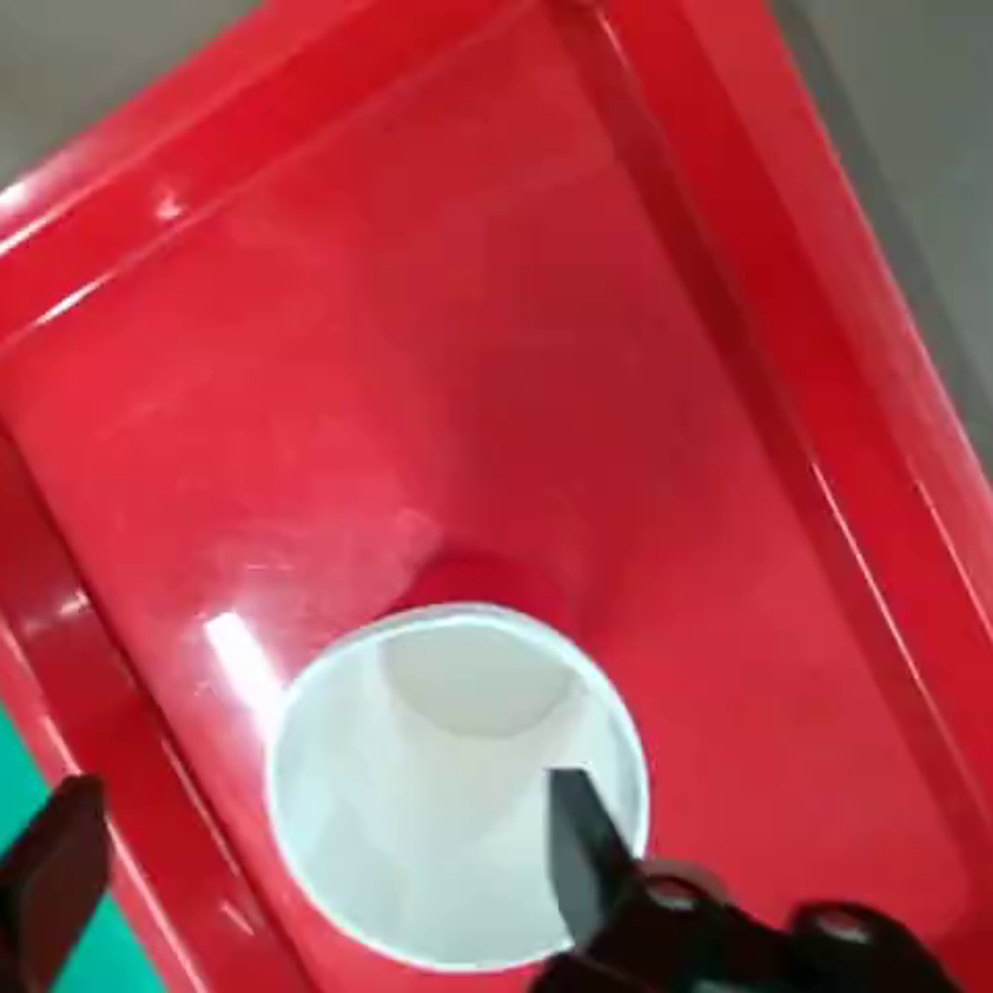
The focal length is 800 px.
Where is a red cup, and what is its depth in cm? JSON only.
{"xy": [437, 785], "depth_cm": 20.5}
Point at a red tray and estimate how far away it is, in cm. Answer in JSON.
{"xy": [708, 623], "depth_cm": 22.7}
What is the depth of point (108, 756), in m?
0.249
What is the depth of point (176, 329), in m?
0.242
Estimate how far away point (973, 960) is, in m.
0.223
